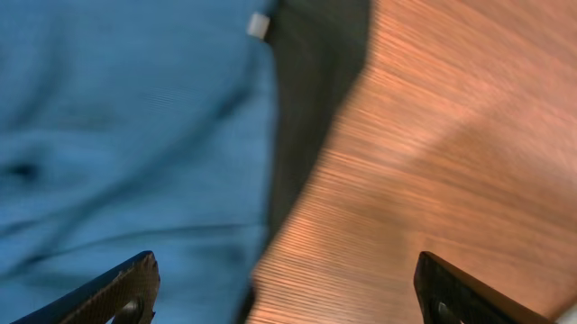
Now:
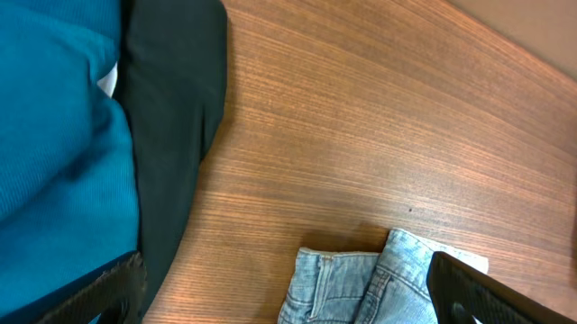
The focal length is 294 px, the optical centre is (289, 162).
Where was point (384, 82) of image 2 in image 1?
[519, 58]
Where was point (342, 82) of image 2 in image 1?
[474, 53]
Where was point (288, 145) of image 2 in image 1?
[410, 114]
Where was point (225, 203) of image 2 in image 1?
[341, 164]
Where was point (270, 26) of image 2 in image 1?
out of view
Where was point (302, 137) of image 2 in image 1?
[424, 107]
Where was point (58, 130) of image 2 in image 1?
[224, 65]
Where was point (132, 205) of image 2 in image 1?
[268, 152]
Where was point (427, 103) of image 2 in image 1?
[562, 87]
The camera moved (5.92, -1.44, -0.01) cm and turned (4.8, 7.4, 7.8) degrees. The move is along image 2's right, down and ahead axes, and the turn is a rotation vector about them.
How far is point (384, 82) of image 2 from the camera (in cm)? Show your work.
Match in image 1: (519, 58)
Lens distortion: small
With the camera's turn undone = (519, 58) rotated by (-4.8, -7.4, -7.8) degrees = (446, 68)
Parallax in x = 446 - 384 = 62 px
Pixels from centre = 446 - 289 = 157 px
Depth = (focal length * move right - pixels from centre * move ahead) / parallax = (294 * 5.92 - 157 * (-0.01)) / 62 = (1740.48 - (-1.57)) / 62 = 1742.05 / 62 = 28.1 cm
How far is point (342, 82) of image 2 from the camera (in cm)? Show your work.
Match in image 1: (474, 53)
Lens distortion: small
With the camera's turn undone = (474, 53) rotated by (-4.8, -7.4, -7.8) degrees = (408, 67)
Parallax in x = 408 - 342 = 66 px
Pixels from centre = 408 - 289 = 119 px
Depth = (focal length * move right - pixels from centre * move ahead) / parallax = (294 * 5.92 - 119 * (-0.01)) / 66 = (1740.48 - (-1.19)) / 66 = 1741.67 / 66 = 26.4 cm
